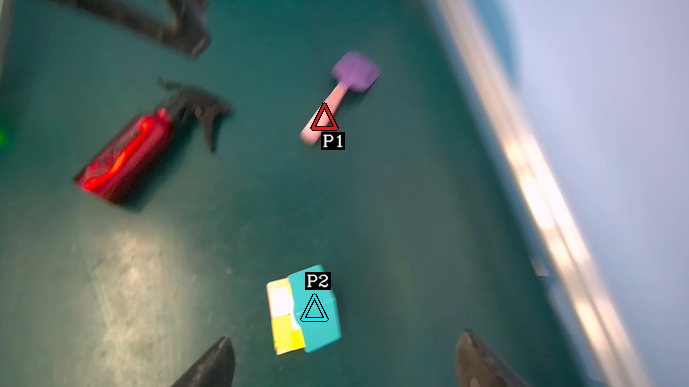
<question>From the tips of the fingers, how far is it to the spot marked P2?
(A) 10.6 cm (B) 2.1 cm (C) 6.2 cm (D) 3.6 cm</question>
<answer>(A)</answer>
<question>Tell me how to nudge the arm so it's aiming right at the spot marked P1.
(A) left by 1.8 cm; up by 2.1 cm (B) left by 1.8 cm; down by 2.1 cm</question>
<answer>(A)</answer>
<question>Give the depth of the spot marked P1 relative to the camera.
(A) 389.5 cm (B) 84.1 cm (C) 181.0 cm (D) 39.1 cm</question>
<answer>(D)</answer>
